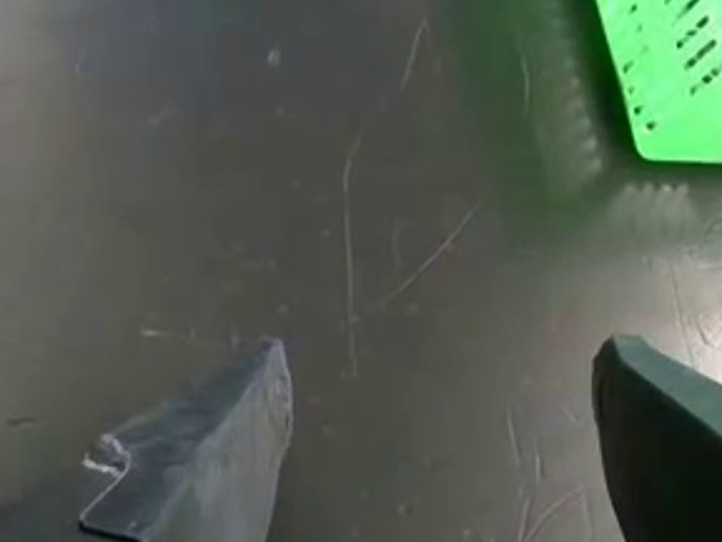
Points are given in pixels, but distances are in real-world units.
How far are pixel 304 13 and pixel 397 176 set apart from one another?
51mm

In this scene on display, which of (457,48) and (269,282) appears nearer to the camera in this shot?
(269,282)

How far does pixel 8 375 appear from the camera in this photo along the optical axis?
16.1 centimetres

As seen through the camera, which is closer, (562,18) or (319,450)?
(319,450)

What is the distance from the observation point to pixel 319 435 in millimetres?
181

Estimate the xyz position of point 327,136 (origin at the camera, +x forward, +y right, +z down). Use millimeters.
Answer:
(205, -8, -34)

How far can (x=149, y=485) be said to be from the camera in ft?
0.216

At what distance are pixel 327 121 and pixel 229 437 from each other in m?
0.141

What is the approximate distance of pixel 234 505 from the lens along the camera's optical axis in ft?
0.262

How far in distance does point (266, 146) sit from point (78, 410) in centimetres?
7.5

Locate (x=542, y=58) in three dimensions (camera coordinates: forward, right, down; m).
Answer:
(0.242, 0.055, -0.064)

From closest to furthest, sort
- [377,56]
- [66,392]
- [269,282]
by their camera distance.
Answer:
1. [66,392]
2. [269,282]
3. [377,56]

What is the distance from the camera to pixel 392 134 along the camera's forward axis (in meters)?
0.213

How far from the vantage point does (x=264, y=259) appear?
0.189 meters

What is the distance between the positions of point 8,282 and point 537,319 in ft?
0.415

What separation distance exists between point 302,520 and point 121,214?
0.077 meters

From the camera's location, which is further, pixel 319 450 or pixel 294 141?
pixel 294 141

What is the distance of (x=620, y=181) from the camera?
0.239m

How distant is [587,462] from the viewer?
0.671 ft

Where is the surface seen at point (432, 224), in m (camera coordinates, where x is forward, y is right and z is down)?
(0.209, 0.018, -0.012)

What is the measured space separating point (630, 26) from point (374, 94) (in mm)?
84

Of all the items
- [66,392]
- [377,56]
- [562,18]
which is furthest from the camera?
[562,18]

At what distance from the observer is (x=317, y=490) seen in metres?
0.177
